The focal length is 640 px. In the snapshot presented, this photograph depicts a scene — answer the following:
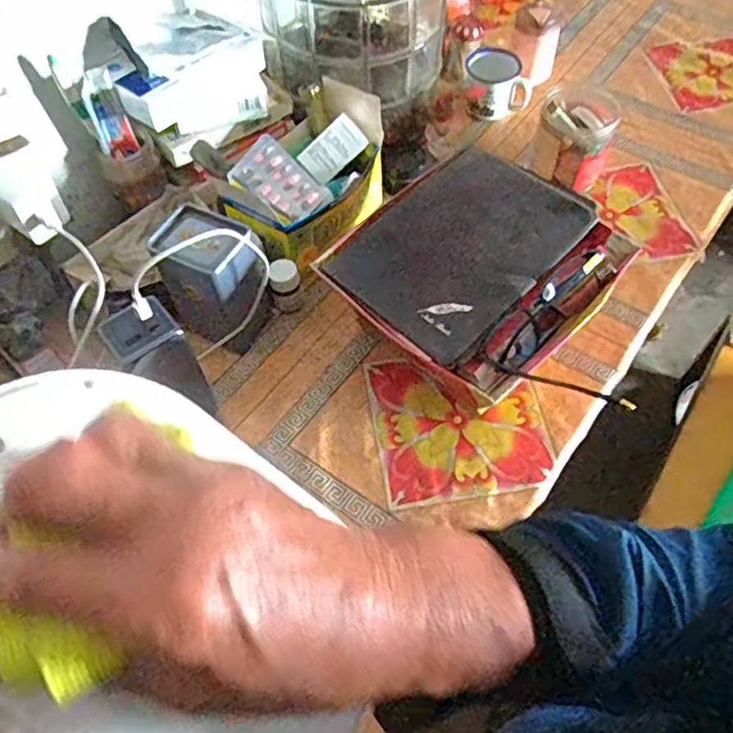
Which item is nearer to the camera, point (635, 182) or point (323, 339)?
point (323, 339)

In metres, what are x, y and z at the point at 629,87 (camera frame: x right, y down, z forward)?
(0.353, -0.376, 0.860)

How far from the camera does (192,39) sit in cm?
60.7

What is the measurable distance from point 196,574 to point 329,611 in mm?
50

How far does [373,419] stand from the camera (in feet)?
1.958

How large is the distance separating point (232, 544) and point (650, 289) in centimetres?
58.6

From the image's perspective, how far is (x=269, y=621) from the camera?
0.685 feet

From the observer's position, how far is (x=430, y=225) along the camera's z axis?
0.591m

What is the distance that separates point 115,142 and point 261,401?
0.952 feet

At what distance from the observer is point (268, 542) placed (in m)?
0.222

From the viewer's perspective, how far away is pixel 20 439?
10.78 inches

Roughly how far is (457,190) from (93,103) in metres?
0.347

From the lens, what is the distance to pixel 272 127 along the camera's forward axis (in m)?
0.722

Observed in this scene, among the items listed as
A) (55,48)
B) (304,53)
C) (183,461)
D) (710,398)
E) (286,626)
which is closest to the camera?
(286,626)

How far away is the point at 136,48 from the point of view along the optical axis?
0.576 metres

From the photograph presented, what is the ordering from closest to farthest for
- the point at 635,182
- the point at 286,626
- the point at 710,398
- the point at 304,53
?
the point at 286,626 < the point at 304,53 < the point at 635,182 < the point at 710,398

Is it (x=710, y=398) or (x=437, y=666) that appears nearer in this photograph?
(x=437, y=666)

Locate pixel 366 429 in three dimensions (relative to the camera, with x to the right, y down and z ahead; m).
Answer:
(0.000, 0.058, 0.591)

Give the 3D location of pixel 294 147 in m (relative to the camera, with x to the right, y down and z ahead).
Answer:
(-0.078, -0.238, 0.696)

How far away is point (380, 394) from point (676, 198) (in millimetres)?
424

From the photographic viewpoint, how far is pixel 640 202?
0.727 metres

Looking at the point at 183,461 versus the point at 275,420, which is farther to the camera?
the point at 275,420

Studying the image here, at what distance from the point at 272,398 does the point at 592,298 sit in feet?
0.997
